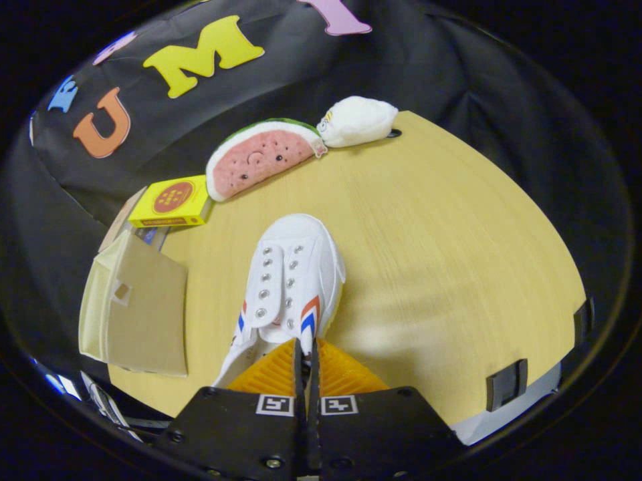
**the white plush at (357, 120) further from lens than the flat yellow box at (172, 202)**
no

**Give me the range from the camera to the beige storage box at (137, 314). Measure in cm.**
~21.3 centimetres

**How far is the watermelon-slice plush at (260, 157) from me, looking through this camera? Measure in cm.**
~39.8 centimetres

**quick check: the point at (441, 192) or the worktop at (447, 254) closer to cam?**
the worktop at (447, 254)

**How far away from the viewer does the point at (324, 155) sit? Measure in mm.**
~462 millimetres

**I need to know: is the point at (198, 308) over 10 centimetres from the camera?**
yes

